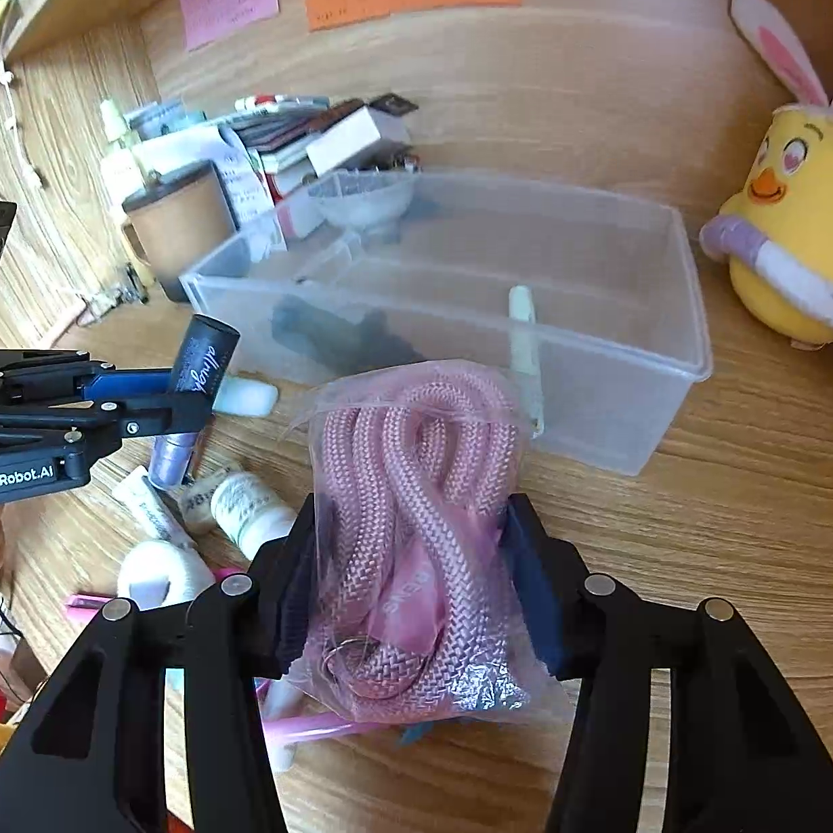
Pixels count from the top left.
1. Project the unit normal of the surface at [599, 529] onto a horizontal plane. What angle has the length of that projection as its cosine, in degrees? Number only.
90
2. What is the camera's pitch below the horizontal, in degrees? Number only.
49
